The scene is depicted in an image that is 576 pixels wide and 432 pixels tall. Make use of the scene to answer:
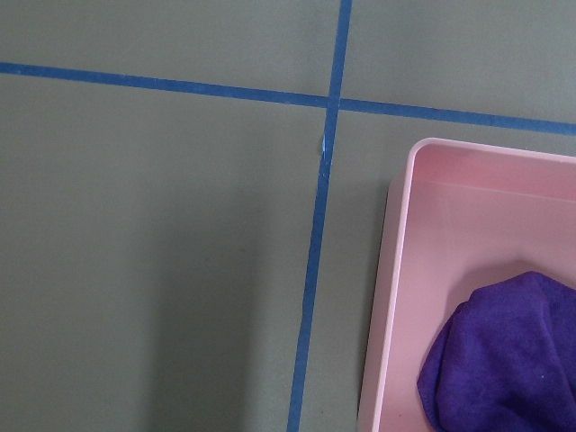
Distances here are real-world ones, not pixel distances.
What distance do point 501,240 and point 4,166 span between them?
1.456ft

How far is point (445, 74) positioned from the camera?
365mm

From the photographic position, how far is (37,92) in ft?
1.244

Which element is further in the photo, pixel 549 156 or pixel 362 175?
pixel 362 175

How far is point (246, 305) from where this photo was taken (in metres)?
0.363

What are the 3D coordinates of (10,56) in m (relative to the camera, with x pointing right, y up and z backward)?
(-0.257, 0.146, -0.382)

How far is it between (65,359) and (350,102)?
0.340m

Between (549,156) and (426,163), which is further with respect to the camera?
(426,163)

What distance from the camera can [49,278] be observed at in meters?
0.370

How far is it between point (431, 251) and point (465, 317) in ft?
0.197

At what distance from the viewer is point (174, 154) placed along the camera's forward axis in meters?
0.371

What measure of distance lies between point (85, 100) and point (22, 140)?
0.222 ft

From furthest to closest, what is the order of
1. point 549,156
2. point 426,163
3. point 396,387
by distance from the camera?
point 396,387 → point 426,163 → point 549,156

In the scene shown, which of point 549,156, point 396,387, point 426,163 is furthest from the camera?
point 396,387

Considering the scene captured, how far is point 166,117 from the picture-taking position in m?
0.373

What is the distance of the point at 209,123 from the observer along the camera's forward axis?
0.371 meters

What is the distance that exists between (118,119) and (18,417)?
280 mm

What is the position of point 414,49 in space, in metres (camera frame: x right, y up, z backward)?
(0.110, 0.146, -0.367)

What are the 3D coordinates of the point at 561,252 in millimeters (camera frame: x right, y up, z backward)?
(230, -32, -350)

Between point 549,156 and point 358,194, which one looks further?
point 358,194

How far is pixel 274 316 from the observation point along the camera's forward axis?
0.362 meters

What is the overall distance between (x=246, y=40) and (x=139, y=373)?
1.020ft

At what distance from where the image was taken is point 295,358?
0.360 meters
